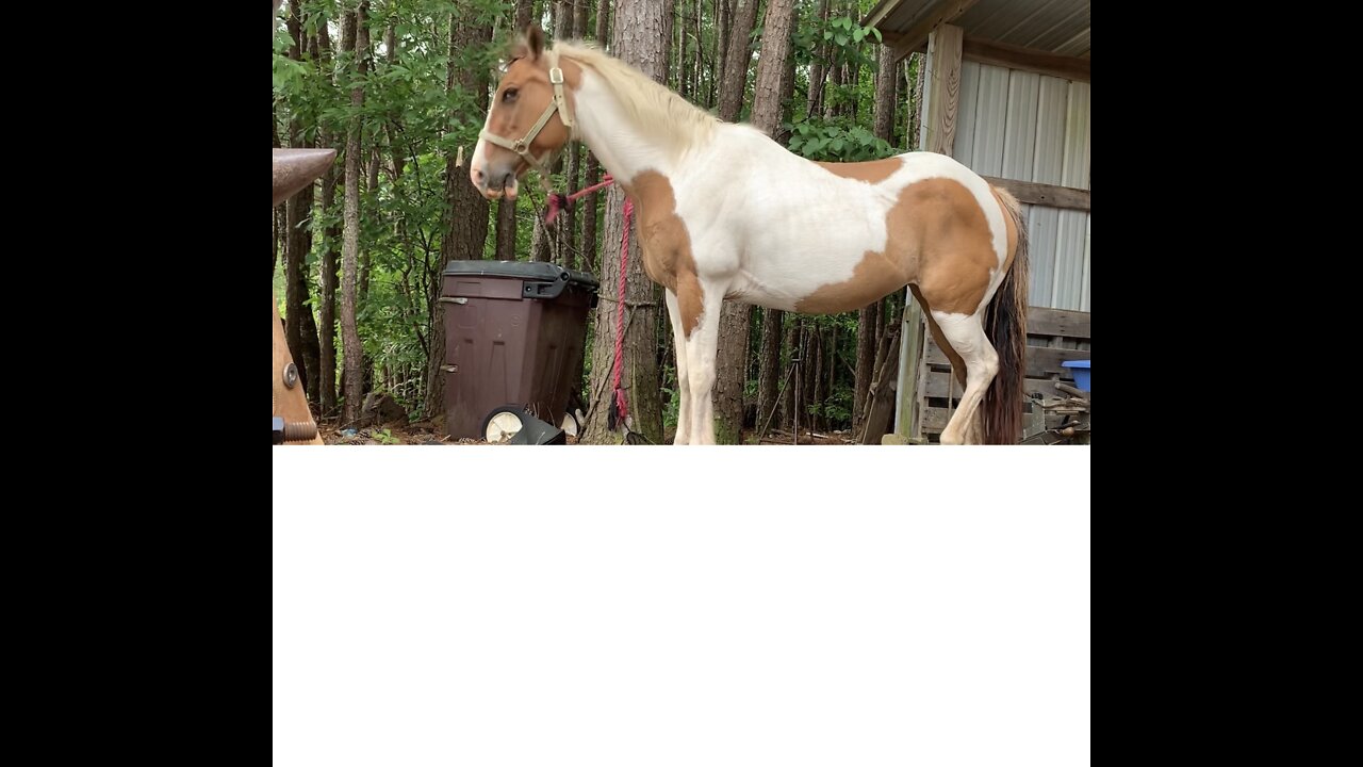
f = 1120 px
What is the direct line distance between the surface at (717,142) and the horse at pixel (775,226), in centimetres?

Approx. 44 cm.

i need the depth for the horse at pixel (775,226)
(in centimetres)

Approx. 481 cm.

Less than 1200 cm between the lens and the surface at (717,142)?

Yes.

